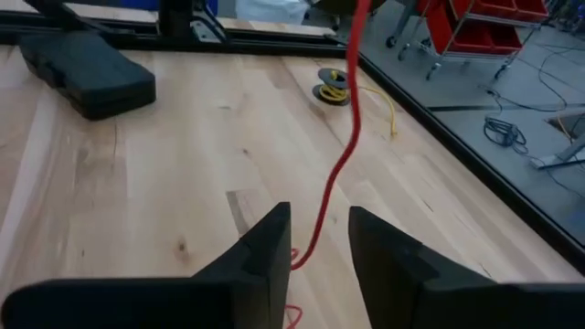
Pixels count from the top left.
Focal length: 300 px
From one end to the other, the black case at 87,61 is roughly 6.5 in.
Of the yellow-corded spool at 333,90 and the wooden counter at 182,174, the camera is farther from the yellow-corded spool.
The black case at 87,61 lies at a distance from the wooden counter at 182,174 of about 7.8 in.
